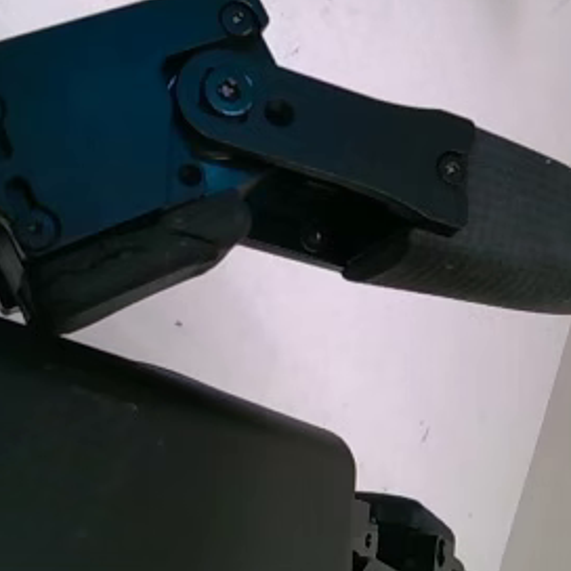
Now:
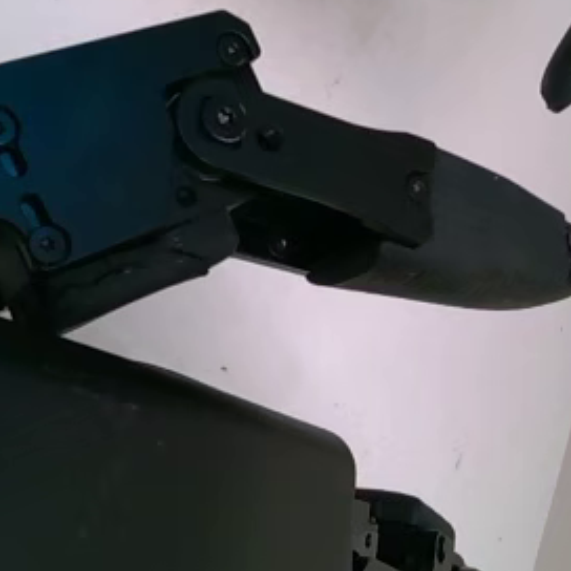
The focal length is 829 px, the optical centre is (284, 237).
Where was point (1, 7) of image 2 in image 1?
out of view
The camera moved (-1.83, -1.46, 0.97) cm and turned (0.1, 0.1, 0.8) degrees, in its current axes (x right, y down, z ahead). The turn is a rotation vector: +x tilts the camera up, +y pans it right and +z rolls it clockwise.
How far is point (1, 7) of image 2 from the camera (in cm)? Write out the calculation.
Match in image 1: out of view, so can't triangulate
Estimated depth ≈ 21.4 cm
